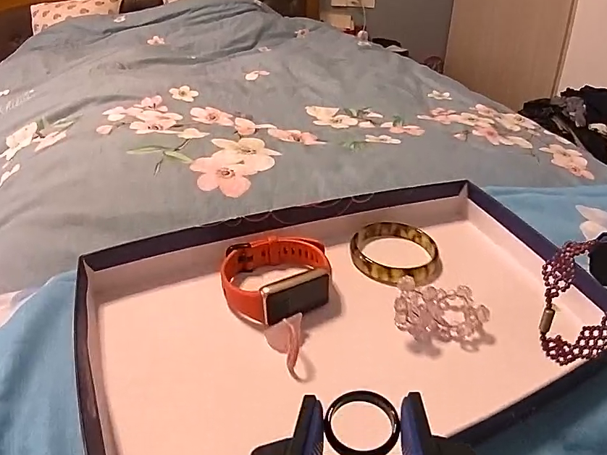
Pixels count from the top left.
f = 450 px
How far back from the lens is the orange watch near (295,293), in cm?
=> 24.2 cm
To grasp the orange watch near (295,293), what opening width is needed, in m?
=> 0.061 m
